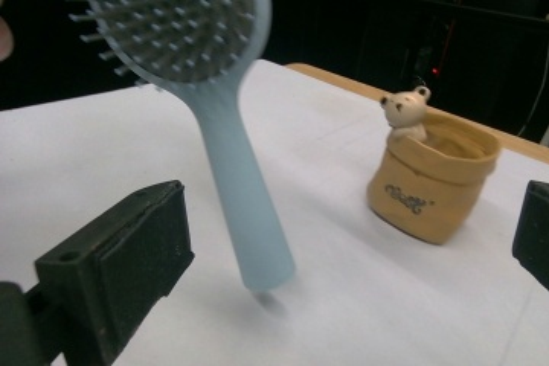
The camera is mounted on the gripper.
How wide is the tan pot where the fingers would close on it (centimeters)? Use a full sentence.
The physical width of the tan pot comes out to 7.2 cm.
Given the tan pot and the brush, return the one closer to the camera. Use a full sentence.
Looking at the tan pot and the brush, the camera sits closer to the brush.
